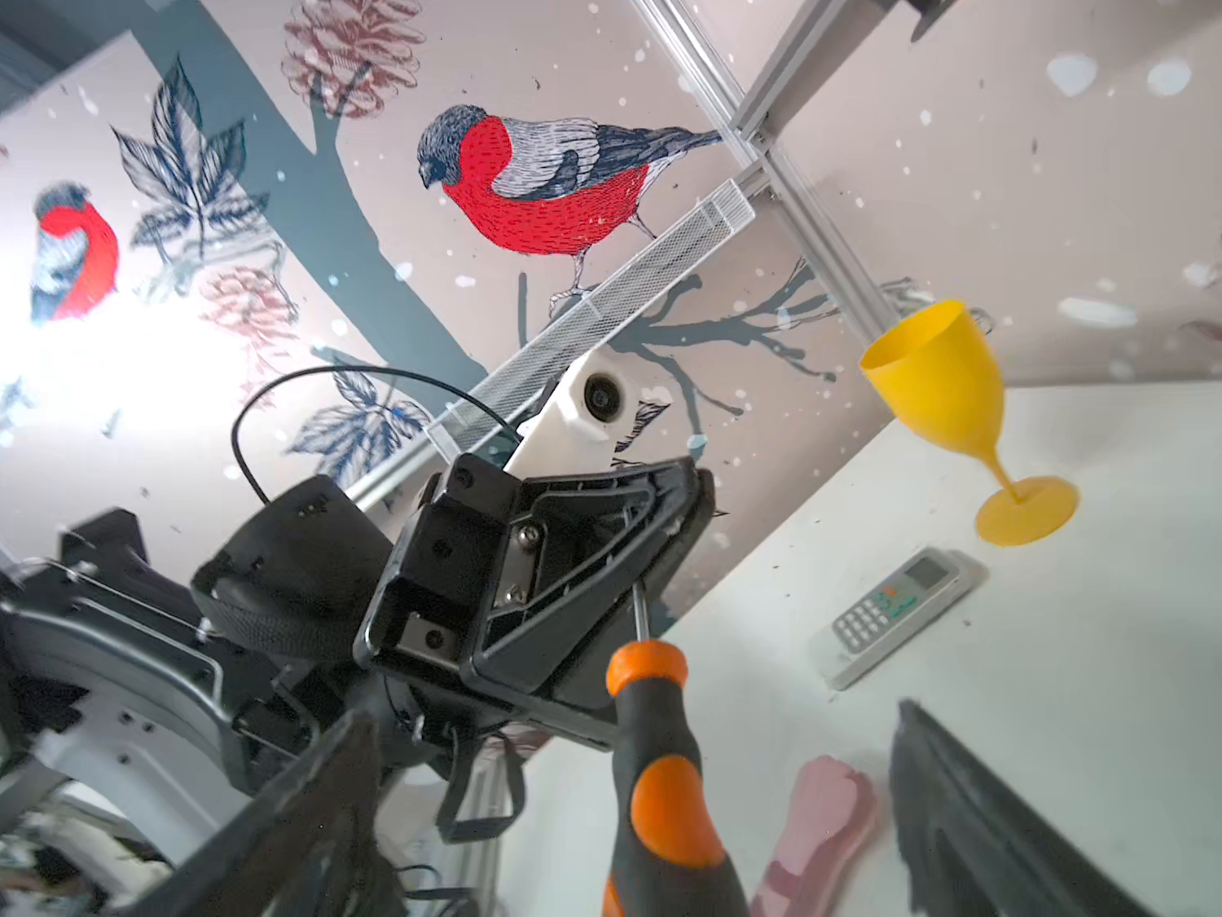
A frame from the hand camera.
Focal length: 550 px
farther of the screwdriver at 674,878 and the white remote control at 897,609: white remote control
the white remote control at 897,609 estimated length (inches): 5
